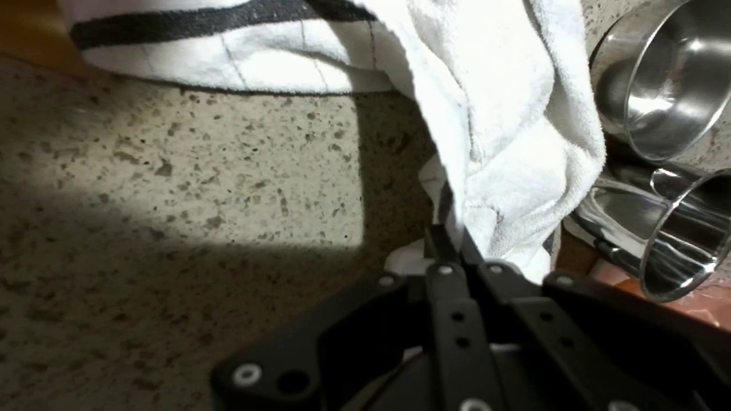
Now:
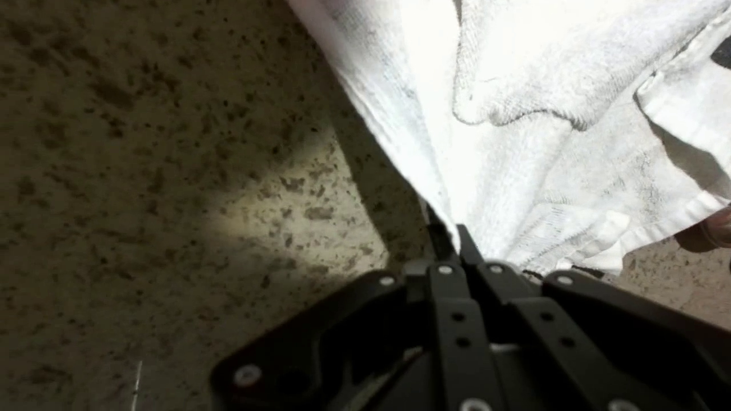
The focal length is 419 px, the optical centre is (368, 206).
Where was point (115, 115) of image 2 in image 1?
out of view
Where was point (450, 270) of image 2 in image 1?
on the gripper
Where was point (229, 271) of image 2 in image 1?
out of view
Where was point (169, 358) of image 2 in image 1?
out of view
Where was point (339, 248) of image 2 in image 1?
[65, 346]
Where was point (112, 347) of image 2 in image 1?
out of view
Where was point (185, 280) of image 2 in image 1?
out of view
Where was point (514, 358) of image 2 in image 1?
on the gripper
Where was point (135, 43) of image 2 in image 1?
out of view
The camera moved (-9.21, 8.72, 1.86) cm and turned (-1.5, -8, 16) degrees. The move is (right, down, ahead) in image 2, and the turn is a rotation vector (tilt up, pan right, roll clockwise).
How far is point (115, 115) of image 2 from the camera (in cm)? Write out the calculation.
Match in image 1: out of view, so can't triangulate
Depth ≈ 17.7 cm
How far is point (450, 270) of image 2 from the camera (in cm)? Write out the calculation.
Match in image 1: it moves with the camera, so can't triangulate
Depth ≈ 12.8 cm
